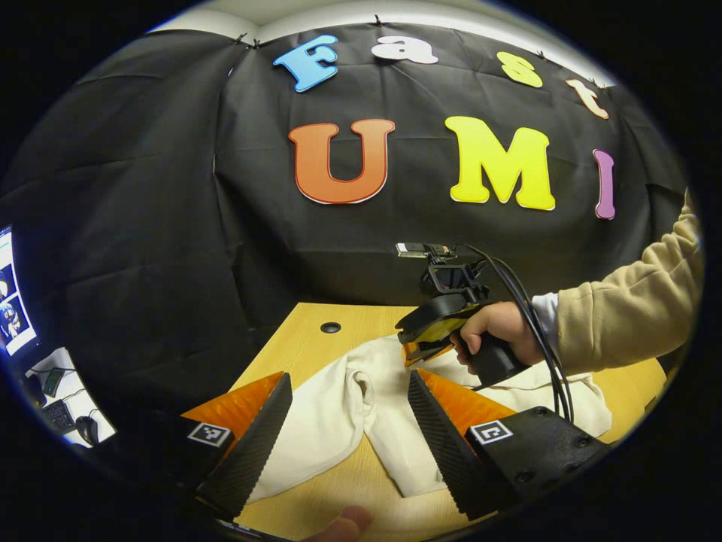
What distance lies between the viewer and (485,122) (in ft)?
1.580

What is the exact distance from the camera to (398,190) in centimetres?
59.2

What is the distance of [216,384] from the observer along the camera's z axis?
0.691 meters

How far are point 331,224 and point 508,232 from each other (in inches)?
19.26

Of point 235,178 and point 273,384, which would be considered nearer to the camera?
point 273,384

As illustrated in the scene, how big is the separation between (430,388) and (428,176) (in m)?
0.590

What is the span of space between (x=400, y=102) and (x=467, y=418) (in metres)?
0.764

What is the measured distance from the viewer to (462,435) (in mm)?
68

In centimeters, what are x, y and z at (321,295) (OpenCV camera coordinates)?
(-12.0, 8.4, 71.9)

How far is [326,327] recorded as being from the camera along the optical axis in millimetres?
579

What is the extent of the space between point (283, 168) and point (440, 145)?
441mm

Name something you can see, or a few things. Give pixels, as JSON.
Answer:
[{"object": "tan sleeve", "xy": [626, 320]}]

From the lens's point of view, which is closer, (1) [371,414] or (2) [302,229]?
(1) [371,414]

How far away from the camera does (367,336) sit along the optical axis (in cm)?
54.1

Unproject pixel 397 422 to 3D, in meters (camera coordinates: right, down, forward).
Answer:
(0.054, 0.243, 0.275)

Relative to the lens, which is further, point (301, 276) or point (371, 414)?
point (301, 276)

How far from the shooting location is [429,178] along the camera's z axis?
56.7cm

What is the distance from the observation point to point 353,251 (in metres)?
0.651
